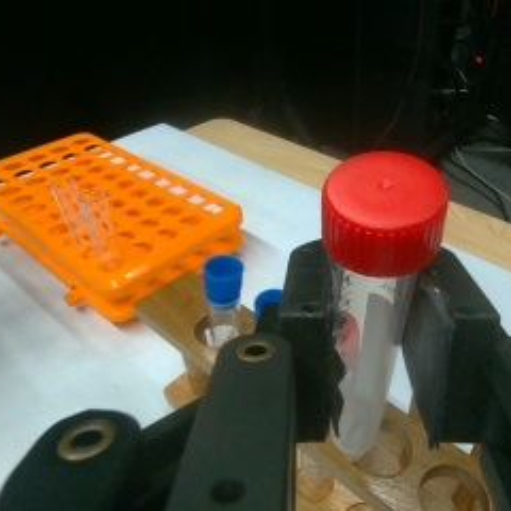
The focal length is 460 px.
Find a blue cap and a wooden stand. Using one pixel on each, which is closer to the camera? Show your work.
Blue cap: pixel (224, 269), depth ≈ 18.6 cm
Wooden stand: pixel (407, 475), depth ≈ 15.8 cm
Depths: 15.8 < 18.6
Answer: wooden stand
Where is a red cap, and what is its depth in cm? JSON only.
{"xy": [401, 228], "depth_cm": 6.9}
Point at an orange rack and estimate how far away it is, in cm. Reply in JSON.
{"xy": [162, 224], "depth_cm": 34.7}
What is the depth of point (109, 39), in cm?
120.0
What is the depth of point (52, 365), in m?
0.30
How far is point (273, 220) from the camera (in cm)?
43.5
